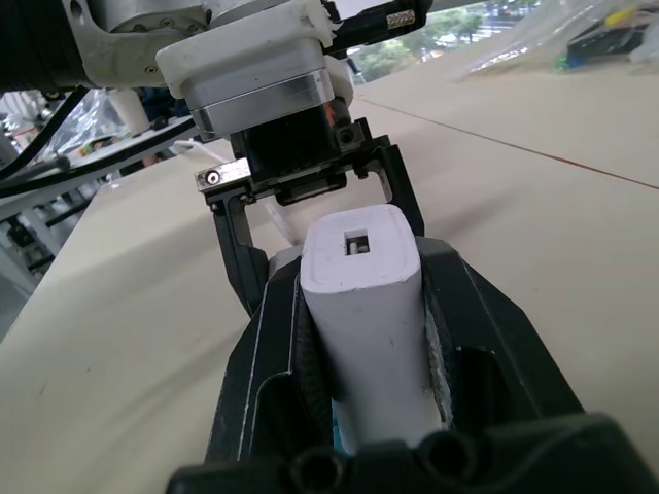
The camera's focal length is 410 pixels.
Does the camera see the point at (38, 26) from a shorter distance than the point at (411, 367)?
no

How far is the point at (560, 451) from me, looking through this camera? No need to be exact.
2 inches

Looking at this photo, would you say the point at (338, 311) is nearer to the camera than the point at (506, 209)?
yes

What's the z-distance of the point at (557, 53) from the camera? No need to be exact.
16 inches

